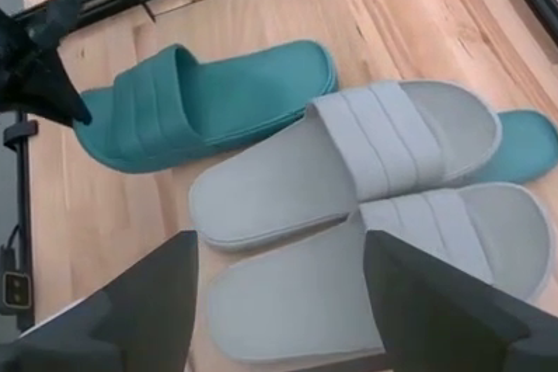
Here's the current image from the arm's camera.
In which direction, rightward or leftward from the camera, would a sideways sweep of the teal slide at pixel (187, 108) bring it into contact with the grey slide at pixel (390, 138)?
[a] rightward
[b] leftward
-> a
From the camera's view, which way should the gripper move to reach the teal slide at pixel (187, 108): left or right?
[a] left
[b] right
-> a
